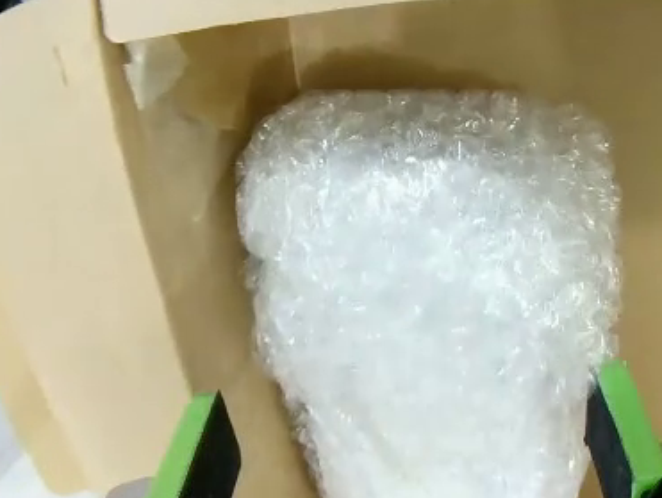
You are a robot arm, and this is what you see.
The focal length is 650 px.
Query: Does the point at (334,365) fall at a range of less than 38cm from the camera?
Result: yes
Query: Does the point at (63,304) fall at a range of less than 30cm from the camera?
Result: yes
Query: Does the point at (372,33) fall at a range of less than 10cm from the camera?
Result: no
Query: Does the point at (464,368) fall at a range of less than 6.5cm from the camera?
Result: no
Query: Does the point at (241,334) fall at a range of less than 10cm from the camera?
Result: no
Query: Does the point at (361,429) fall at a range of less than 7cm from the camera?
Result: no
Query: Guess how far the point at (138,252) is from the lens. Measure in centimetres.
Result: 14.6cm
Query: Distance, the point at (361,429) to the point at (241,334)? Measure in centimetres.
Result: 4.1cm
